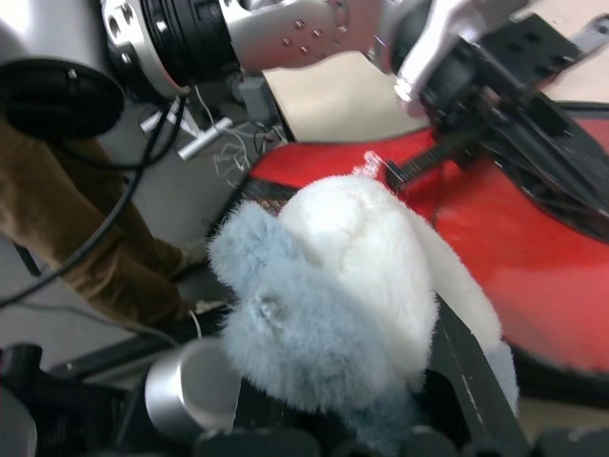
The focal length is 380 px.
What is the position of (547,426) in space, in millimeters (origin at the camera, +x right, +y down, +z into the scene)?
(91, 73, 136)

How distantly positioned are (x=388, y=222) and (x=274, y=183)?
166 millimetres

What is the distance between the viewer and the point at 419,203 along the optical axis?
19.7cm

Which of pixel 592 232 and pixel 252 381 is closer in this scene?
pixel 252 381

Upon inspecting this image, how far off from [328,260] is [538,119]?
0.145m

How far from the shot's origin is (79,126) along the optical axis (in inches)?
8.57

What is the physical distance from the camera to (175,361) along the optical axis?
0.308 m

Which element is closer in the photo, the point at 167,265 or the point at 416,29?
the point at 416,29

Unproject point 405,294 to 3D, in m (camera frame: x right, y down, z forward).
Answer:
(0.018, 0.011, 0.064)

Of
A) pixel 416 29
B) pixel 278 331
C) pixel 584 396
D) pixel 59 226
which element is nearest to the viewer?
pixel 278 331

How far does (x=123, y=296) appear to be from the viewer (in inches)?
31.45

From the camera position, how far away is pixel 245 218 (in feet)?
0.213

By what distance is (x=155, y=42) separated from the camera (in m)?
0.194

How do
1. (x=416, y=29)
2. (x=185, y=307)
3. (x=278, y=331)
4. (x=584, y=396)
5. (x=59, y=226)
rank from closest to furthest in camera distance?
(x=278, y=331) < (x=584, y=396) < (x=416, y=29) < (x=59, y=226) < (x=185, y=307)

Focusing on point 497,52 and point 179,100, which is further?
point 179,100

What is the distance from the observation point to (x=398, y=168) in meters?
0.179

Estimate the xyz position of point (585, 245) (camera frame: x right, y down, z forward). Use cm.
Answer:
(12.3, 0.8, 16.0)

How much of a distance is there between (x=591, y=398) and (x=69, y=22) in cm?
28.9

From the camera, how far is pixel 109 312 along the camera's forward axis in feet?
2.651

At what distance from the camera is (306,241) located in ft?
0.224

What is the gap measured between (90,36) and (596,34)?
0.783 ft

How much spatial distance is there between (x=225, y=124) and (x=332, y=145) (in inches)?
53.41

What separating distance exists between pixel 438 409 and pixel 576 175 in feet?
0.442
